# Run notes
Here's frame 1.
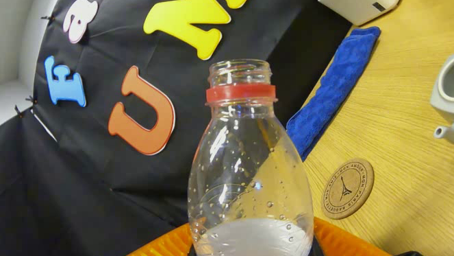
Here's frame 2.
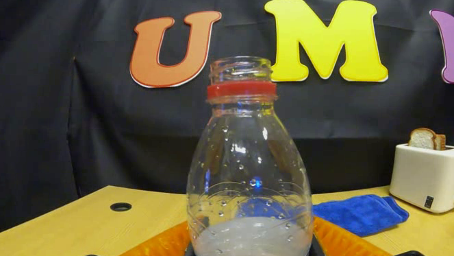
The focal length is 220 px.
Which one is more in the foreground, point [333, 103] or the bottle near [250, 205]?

the bottle near [250, 205]

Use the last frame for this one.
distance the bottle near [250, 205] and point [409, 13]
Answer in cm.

76.8 centimetres

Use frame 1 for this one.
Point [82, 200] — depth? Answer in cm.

66.4 centimetres

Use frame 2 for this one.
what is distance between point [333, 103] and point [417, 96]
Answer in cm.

26.8 centimetres

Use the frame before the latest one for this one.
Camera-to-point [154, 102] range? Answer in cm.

68.4 centimetres

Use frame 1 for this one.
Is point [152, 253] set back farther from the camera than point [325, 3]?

no

